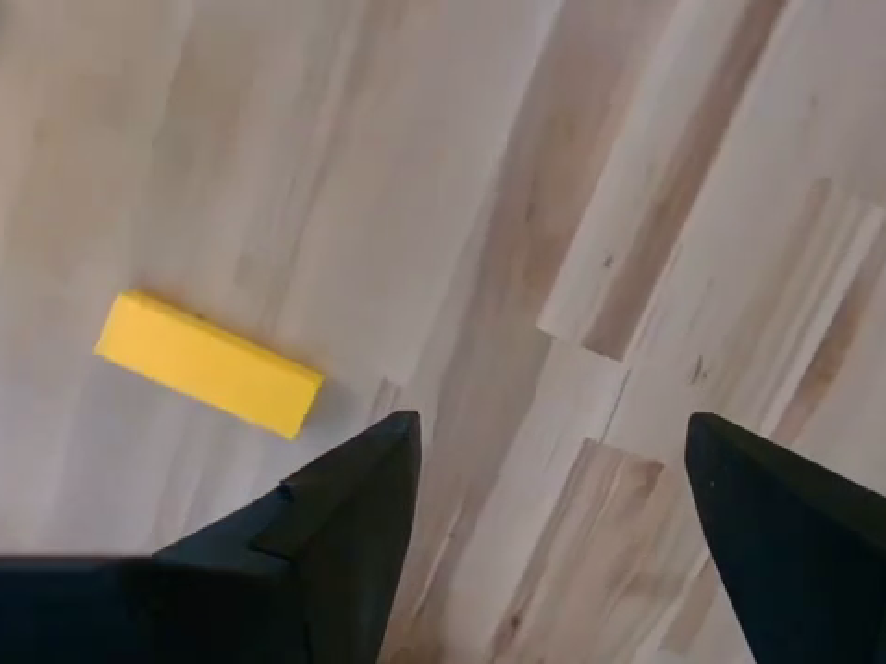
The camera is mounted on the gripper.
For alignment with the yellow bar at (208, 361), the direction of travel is left.
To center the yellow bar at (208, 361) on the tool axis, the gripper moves 0.138 m to the left and 0.040 m down.
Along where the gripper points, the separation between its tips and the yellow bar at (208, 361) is 0.136 m.
